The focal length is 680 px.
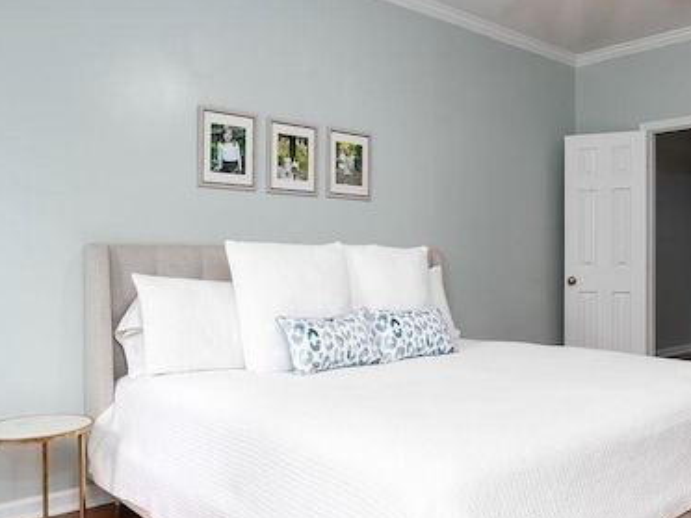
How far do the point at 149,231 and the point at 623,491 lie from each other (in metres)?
2.35

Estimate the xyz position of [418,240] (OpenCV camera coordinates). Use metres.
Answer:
(0.47, -0.12, 4.27)

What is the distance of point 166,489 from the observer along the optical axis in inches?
92.1

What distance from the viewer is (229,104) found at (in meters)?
3.51

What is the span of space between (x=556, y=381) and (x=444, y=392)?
1.44ft

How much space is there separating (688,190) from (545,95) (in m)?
3.34

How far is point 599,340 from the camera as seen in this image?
484cm

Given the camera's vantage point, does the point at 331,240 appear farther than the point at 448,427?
Yes

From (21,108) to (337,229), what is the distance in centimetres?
160

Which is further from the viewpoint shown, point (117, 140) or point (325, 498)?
point (117, 140)

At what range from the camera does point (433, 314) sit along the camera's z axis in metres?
3.29

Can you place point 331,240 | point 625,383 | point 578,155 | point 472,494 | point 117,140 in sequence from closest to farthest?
point 472,494 < point 625,383 < point 117,140 < point 331,240 < point 578,155

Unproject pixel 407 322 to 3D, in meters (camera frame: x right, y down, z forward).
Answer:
(0.29, 0.29, 3.13)

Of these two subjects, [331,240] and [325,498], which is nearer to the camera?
[325,498]

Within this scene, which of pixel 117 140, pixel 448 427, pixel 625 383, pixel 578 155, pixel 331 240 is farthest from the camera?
pixel 578 155

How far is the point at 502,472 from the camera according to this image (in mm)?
1517

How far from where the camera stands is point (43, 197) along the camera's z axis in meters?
3.01

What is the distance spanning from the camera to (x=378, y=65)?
4094mm

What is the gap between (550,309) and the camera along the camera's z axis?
16.7 feet

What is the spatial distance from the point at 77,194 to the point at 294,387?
1377 mm

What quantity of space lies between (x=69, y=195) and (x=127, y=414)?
3.24 feet

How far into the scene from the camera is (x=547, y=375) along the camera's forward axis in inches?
96.2

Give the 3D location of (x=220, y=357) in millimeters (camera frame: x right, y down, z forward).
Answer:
(-511, 412, 2892)
